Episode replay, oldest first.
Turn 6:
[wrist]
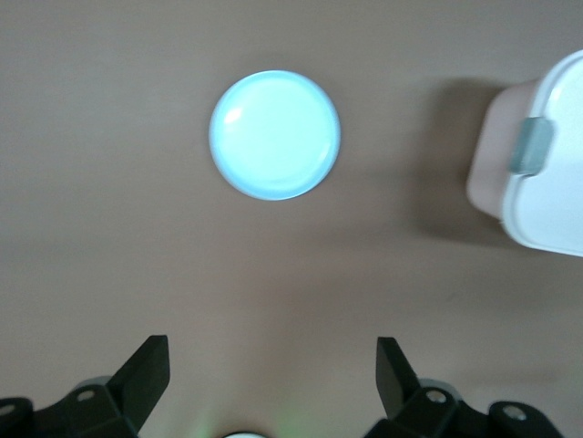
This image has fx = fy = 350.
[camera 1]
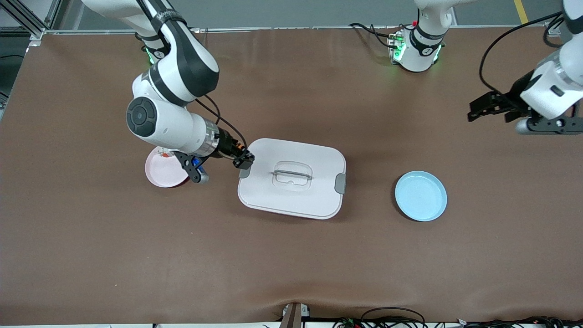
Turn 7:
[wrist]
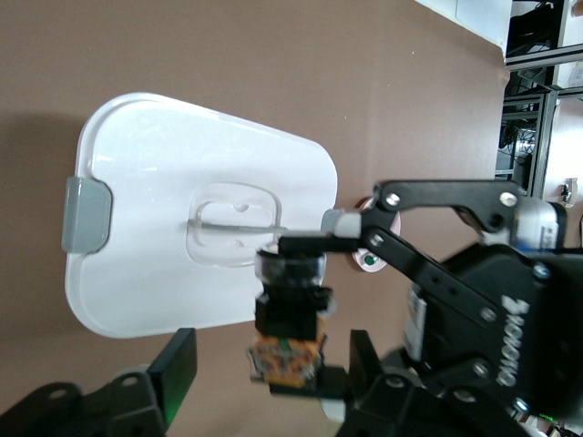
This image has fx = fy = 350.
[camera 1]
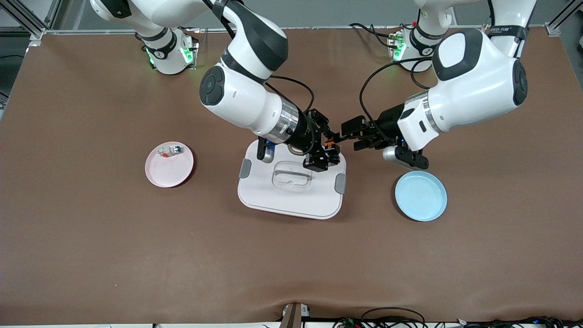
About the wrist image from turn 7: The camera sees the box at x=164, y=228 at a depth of 0.35 metres.
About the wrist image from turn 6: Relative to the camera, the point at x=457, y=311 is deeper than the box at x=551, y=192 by 0.21 metres.
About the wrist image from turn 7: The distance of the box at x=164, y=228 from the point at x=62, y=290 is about 0.19 metres.
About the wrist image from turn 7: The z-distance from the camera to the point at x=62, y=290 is 0.43 metres.
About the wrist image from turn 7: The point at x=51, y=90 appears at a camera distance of 0.39 metres.
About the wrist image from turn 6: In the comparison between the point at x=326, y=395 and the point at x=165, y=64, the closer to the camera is the point at x=165, y=64.
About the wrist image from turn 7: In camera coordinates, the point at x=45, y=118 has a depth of 0.40 metres.
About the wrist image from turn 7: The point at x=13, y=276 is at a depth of 0.40 metres.
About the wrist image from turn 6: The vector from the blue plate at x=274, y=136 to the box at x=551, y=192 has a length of 0.37 metres.
